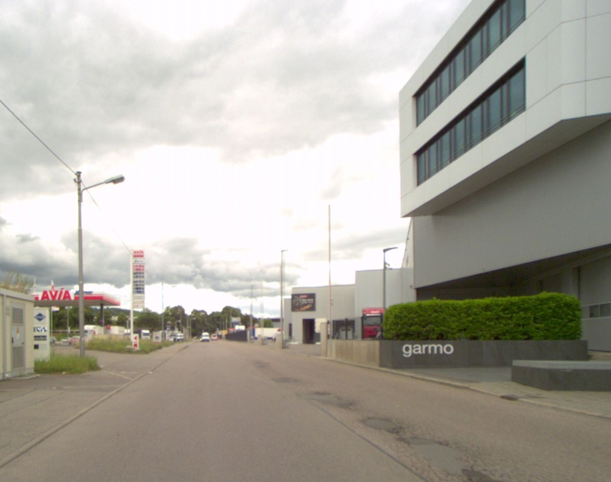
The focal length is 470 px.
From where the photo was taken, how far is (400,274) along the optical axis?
62425mm

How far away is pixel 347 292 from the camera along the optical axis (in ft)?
265

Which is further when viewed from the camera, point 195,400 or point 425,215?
point 425,215

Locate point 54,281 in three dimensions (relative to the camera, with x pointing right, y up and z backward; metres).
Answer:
(-38.65, -5.60, -66.64)

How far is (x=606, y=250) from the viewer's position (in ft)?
65.1

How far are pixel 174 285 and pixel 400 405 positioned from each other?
51.2 meters

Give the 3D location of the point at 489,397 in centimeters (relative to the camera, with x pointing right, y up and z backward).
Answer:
(420, -372, -1164)

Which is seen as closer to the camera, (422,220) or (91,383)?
(91,383)

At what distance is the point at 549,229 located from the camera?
71.8 ft

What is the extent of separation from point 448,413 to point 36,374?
45.7 feet

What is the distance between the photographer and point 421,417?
8.94 meters

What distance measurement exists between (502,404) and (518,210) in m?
14.3

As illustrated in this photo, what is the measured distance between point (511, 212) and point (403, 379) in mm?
11614

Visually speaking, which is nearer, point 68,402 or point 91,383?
point 68,402

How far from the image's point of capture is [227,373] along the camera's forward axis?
61.5 feet

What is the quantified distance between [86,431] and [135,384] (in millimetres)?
7834

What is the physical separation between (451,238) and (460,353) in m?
12.2

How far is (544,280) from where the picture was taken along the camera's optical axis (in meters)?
28.1

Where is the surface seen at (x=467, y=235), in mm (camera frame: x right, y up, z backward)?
(8159, 50, -27758)

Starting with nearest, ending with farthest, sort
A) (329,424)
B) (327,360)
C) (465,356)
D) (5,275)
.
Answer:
1. (329,424)
2. (5,275)
3. (465,356)
4. (327,360)

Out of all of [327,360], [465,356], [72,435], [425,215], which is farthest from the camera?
[425,215]

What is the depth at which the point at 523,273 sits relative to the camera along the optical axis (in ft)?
87.2

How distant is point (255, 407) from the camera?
9.86 m
